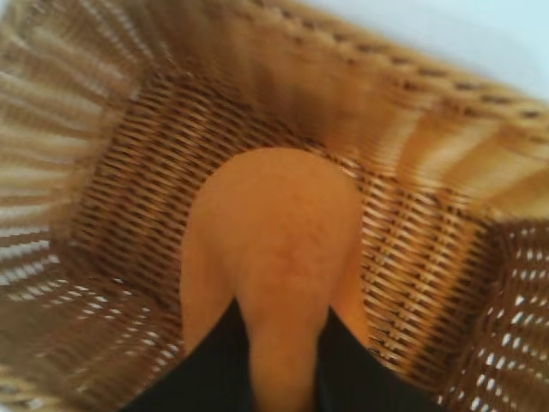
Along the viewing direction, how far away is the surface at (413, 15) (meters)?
0.184

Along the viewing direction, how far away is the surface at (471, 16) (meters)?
0.182

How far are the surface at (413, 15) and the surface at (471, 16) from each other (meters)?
0.023

